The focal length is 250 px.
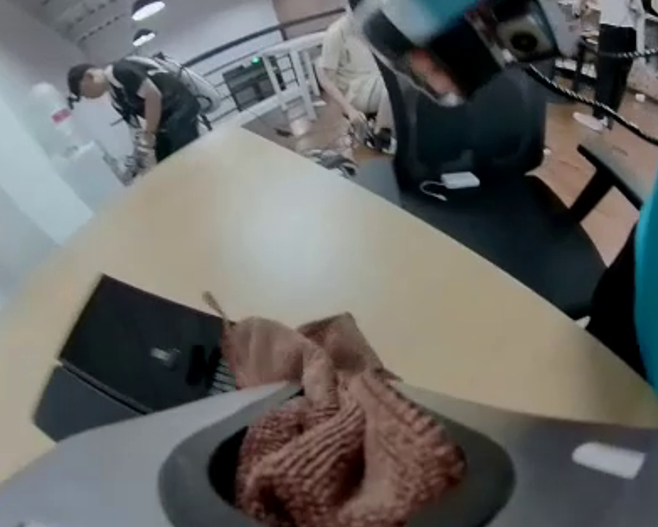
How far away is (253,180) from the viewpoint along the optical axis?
353 mm

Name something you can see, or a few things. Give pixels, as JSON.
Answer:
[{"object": "cloth", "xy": [349, 452]}, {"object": "person", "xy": [152, 105]}, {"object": "phone", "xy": [167, 357]}]

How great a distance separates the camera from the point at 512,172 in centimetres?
62.2

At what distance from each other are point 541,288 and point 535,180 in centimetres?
36.3

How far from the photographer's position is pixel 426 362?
6.19 inches

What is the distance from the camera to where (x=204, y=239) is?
0.980 feet

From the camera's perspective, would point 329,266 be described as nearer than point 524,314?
No

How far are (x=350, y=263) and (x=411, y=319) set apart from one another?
72 mm

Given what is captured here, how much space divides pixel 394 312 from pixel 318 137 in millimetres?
2310

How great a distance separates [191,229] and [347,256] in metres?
0.231

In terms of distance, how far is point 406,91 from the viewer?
1.781 ft

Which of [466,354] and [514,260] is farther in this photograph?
[514,260]

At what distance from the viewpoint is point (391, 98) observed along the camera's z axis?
0.574m

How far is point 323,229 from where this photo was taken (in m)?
0.254

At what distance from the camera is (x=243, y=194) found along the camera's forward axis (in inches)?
13.28

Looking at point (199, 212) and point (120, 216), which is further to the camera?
point (120, 216)

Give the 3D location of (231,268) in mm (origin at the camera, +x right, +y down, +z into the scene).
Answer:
(-102, 5, 255)

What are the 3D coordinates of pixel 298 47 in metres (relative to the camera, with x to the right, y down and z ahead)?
(-0.276, -2.066, 1.997)
